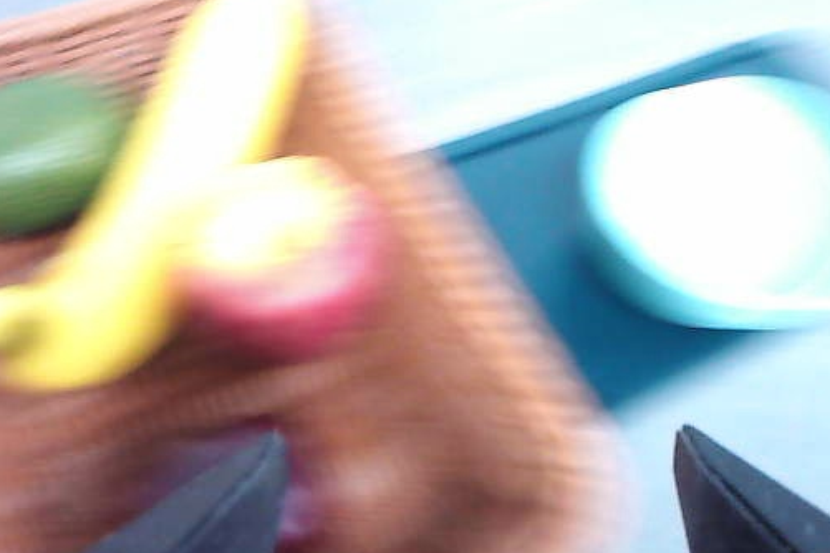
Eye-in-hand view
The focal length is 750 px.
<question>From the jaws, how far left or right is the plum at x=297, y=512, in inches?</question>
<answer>2 inches left.</answer>
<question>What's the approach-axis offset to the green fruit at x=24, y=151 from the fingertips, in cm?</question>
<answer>About 18 centimetres.</answer>
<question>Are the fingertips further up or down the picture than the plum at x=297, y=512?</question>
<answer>Up.</answer>
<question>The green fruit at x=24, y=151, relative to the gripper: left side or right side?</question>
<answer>Left.</answer>
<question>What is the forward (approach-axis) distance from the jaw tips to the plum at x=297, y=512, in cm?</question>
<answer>About 9 centimetres.</answer>
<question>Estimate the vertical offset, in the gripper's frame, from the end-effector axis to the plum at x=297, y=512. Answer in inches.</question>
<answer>3 inches down.</answer>
